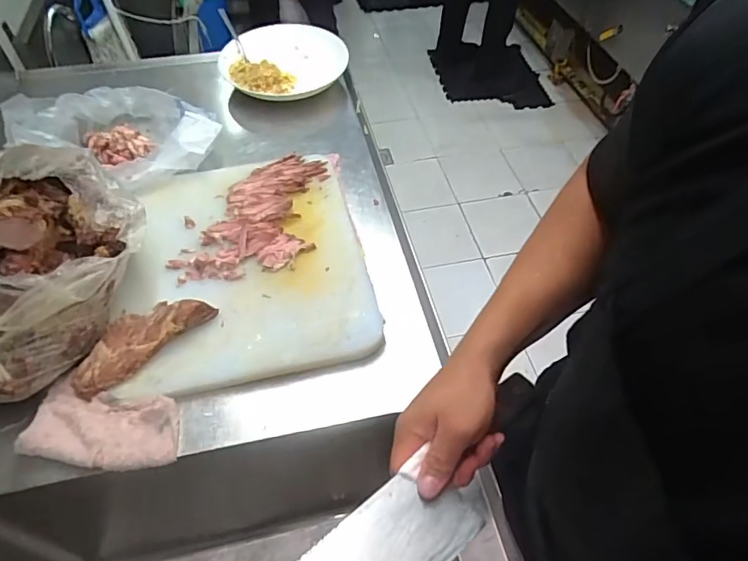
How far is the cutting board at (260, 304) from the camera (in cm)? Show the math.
Opposite edges: (111, 314), (383, 316)
True span ≈ 39.1 cm
Apparent span = √((383 − 111)² + (316 − 314)²) = 272 px
Focal length ≈ 500 px
Depth = focal length × true span / apparent span = 500 × 39.1 / 272 = 71.9 cm
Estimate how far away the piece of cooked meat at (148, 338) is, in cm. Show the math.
Opposite edges: (75, 392), (202, 301)
True span ≈ 19.2 cm
Apparent span = √((202 − 75)² + (392 − 301)²) = 156 px
Depth = focal length × true span / apparent span = 500 × 19.2 / 156 = 61.5 cm
